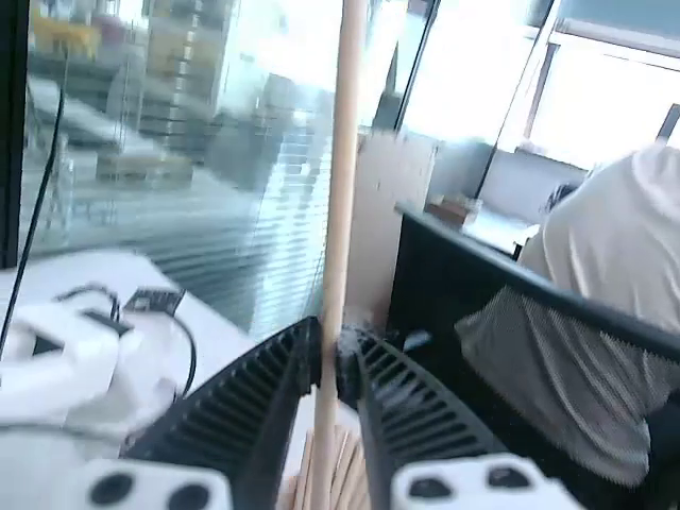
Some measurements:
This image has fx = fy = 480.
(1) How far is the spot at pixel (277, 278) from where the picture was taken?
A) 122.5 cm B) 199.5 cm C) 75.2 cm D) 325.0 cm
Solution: A)
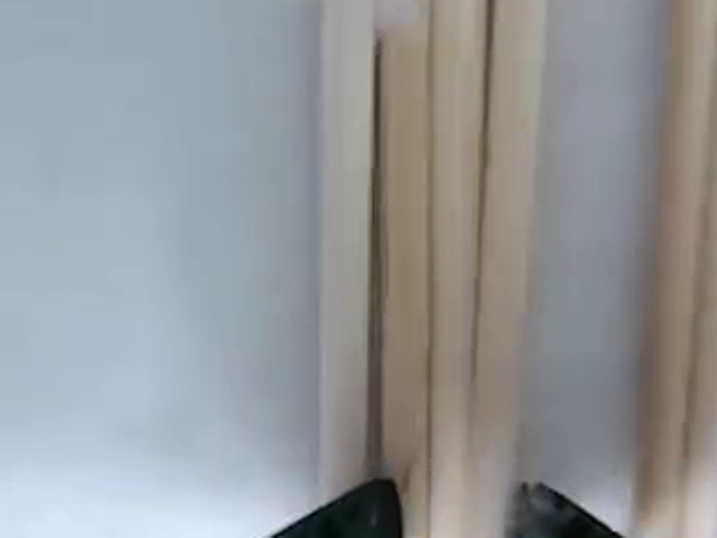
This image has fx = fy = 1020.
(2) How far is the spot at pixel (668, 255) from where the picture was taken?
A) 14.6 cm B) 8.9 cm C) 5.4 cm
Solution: A)
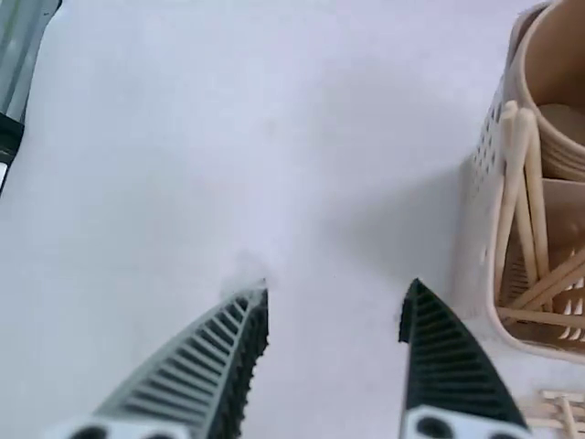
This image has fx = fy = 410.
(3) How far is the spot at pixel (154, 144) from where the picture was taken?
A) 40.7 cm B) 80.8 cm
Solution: A)
